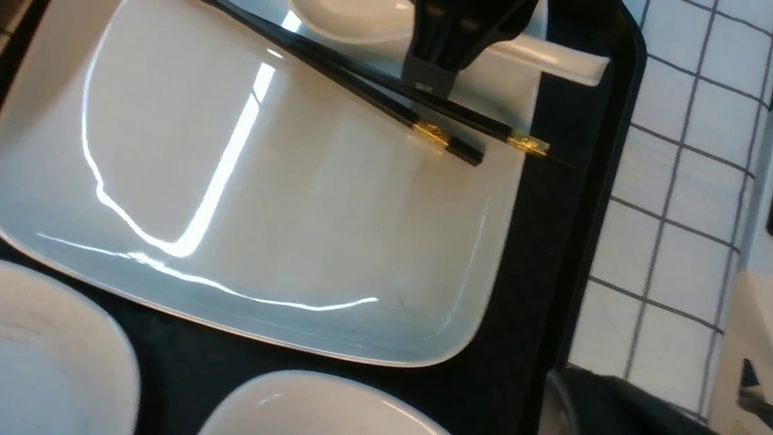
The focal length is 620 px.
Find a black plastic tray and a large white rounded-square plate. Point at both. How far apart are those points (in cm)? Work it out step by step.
Black plastic tray: pixel (475, 391), depth ≈ 29.6 cm
Large white rounded-square plate: pixel (197, 177), depth ≈ 30.4 cm
Difference in the image plane ≈ 16.9 cm
Depth difference = 30.4 − 29.6 = 0.8 cm
Straight-line distance = √(difference in the image plane² + depth difference²) = √(16.9² + 0.8²) = 16.9 cm
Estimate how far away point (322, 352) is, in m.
0.274
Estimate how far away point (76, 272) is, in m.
0.269
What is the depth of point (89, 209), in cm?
29.1
